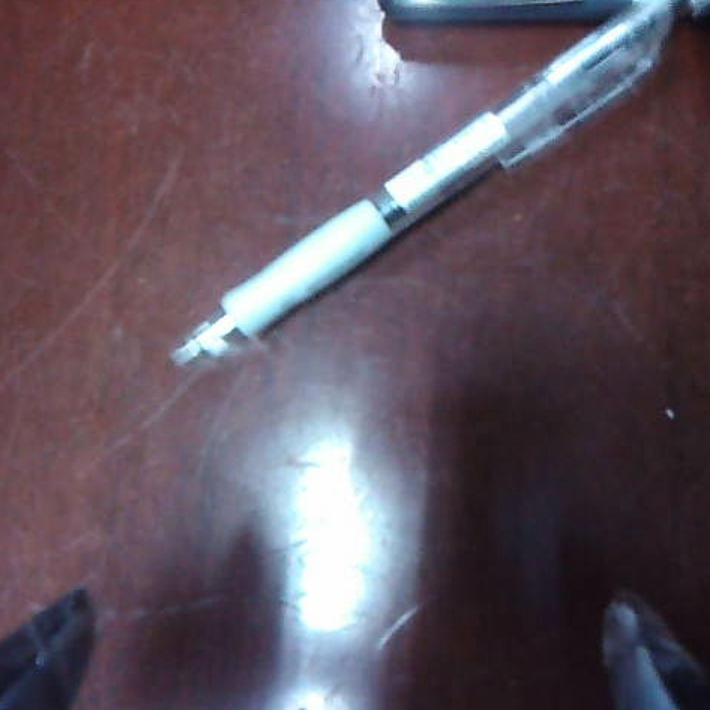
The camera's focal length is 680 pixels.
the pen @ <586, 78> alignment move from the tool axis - 4.8 cm to the right and 5.8 cm up
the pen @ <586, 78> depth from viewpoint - 16.0 cm
